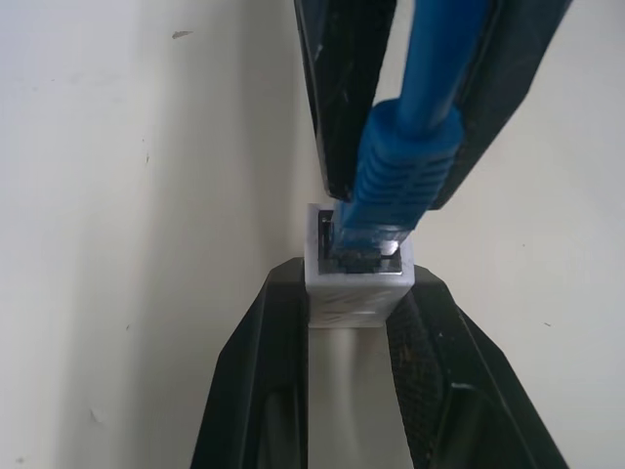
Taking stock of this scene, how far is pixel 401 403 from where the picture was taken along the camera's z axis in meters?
0.078

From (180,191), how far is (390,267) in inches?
2.77

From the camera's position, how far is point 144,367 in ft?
0.306

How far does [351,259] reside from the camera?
0.074m

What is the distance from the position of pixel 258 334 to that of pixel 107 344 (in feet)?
0.168

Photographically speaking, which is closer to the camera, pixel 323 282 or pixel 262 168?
pixel 323 282

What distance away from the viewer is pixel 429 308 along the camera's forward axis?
73mm

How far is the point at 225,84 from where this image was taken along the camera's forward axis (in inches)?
5.18

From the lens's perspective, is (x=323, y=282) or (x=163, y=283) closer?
(x=323, y=282)

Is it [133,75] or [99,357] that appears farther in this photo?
[133,75]

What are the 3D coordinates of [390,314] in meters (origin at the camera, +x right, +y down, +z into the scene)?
(0.018, 0.018, 0.087)

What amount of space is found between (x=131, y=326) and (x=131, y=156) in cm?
5.3

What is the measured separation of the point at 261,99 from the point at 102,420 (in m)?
0.103

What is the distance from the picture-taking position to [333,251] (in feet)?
0.240

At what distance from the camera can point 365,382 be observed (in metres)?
0.093

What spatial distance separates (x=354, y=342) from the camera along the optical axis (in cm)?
9.5

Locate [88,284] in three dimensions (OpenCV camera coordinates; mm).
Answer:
(-59, 13, 101)

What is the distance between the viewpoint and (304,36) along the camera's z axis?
53 mm

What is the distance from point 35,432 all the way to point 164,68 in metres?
0.114

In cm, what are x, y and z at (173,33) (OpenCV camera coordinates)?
(-5.1, -7.4, 13.9)
